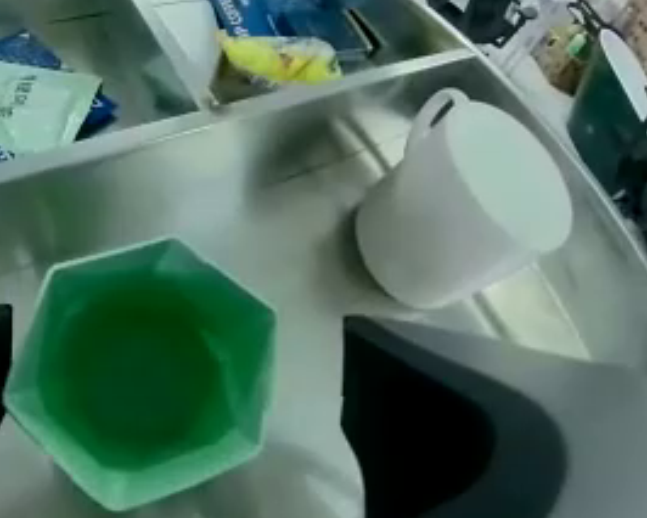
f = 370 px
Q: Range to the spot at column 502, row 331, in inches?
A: The depth is 10.5 inches.
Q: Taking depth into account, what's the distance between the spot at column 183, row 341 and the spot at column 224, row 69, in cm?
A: It's about 21.7 centimetres.
